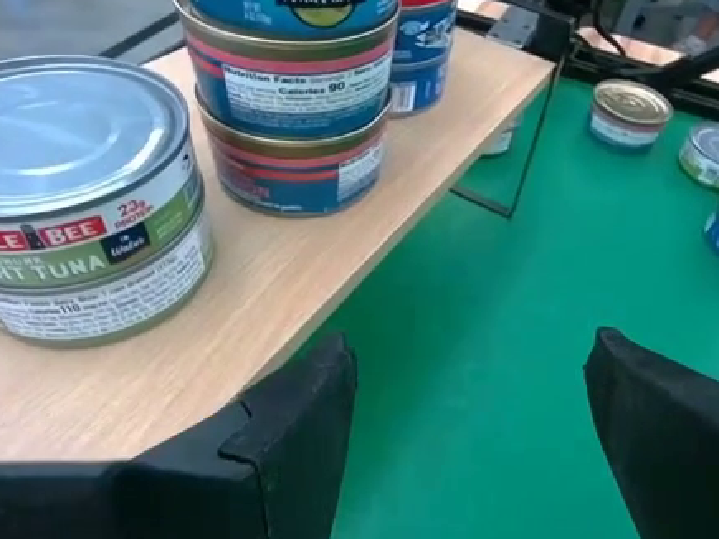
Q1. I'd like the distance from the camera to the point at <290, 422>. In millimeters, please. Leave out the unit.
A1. 69

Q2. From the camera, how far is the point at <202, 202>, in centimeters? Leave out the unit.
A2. 16.7

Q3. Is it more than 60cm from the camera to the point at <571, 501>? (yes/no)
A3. no

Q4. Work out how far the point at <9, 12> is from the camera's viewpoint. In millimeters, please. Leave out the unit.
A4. 2404

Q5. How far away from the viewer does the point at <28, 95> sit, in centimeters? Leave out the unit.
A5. 15.4

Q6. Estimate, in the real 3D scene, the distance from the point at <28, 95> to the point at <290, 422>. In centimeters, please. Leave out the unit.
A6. 13.5

